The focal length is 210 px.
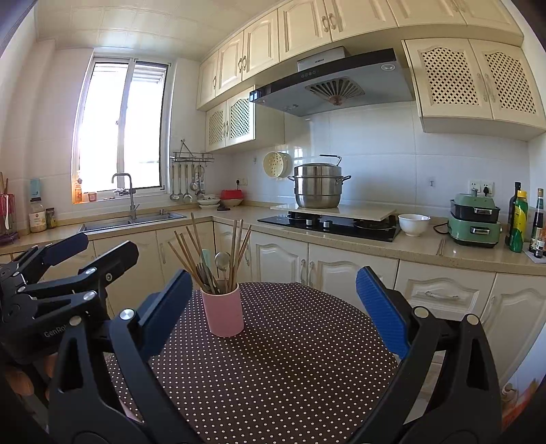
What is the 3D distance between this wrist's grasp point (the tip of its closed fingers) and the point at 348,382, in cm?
30.2

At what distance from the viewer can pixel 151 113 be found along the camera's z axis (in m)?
1.633

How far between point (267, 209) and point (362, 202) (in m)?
0.797

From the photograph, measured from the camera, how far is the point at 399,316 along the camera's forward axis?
6.6 cm

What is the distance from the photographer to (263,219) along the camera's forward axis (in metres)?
1.309

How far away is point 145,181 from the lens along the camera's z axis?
1.687 meters

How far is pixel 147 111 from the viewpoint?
5.236 feet

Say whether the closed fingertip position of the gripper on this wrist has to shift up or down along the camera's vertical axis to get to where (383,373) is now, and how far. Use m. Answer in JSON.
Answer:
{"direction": "down", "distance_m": 0.249}

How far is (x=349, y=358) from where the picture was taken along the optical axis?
0.305m

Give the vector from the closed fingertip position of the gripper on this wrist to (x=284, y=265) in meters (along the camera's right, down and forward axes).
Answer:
(0.049, 0.245, 0.926)

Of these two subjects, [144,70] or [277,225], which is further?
[144,70]

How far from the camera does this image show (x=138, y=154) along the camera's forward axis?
1598mm

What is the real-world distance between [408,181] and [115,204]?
85.00 inches

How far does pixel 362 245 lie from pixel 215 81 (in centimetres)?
177.4

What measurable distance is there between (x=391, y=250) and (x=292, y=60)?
3.858 feet

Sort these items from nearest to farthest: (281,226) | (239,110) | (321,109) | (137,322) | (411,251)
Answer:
(137,322), (411,251), (281,226), (321,109), (239,110)

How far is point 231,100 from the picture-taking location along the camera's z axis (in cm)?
164.2

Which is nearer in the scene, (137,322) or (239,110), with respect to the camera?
(137,322)

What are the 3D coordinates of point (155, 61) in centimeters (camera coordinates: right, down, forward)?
(-121.4, -151.0, 148.2)

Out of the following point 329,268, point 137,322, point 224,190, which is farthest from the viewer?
point 224,190

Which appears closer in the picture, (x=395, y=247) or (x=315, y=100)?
(x=395, y=247)

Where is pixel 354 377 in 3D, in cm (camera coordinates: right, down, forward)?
(13.6, 28.5, 25.5)

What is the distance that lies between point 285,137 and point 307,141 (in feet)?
0.777

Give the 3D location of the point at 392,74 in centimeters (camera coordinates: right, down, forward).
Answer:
(54.8, -63.0, 71.1)

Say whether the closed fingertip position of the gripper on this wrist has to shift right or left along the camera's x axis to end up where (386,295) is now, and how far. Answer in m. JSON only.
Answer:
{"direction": "right", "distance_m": 0.051}

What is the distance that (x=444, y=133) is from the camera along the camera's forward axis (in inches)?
33.48

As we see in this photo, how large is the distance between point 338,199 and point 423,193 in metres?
0.538
